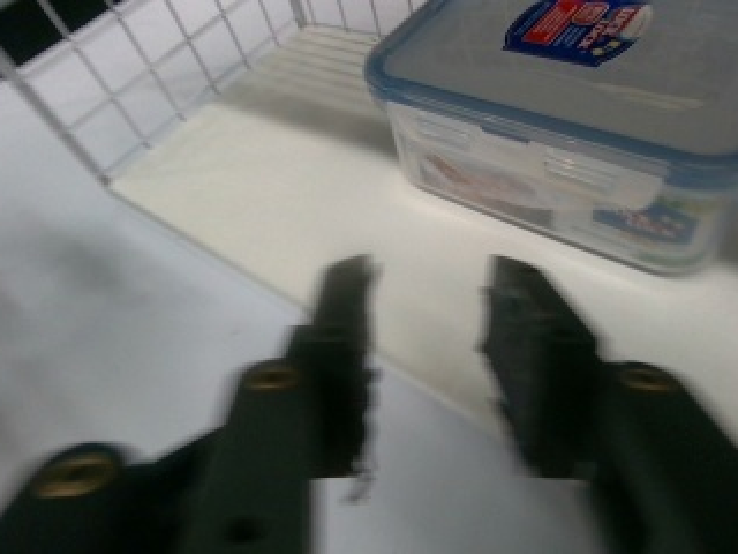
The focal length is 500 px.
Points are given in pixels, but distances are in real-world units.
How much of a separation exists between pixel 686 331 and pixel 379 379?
94mm

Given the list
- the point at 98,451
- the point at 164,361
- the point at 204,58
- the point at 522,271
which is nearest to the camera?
the point at 98,451

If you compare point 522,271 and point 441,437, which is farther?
point 441,437

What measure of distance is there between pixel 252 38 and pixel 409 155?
0.200 m

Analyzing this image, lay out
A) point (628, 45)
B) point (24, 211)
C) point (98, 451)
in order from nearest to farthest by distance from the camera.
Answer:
point (98, 451)
point (628, 45)
point (24, 211)

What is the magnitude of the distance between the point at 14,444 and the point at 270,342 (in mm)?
101

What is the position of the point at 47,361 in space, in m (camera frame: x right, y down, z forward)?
(-0.133, 0.035, 0.208)

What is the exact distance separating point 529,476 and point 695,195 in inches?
3.38

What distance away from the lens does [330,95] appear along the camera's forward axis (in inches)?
9.98

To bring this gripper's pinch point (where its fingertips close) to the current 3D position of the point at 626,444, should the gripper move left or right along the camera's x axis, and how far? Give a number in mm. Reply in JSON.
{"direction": "right", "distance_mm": 21}

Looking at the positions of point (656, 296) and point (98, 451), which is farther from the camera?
point (656, 296)

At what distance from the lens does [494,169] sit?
154 millimetres

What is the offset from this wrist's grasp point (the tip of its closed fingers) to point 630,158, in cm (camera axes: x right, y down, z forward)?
(5.1, -3.5, 0.6)

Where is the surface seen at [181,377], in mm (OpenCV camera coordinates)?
(-70, 38, 189)

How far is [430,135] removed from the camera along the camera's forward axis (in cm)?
16.0

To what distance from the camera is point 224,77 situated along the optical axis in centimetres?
28.6

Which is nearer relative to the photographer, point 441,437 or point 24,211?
point 441,437

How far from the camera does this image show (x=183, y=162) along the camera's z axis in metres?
0.248

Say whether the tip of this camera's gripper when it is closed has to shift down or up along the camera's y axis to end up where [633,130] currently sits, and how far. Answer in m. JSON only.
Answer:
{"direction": "up", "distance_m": 0.042}

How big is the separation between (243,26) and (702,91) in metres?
0.298

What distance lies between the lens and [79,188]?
281 mm

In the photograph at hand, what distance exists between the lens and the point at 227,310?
0.203 m

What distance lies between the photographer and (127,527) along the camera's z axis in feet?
0.187

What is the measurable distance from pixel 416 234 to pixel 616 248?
6.8 cm

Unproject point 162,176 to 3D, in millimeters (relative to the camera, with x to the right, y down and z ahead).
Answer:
(-100, -49, 246)

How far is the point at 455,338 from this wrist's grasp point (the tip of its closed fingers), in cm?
4.9

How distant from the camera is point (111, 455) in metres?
0.062
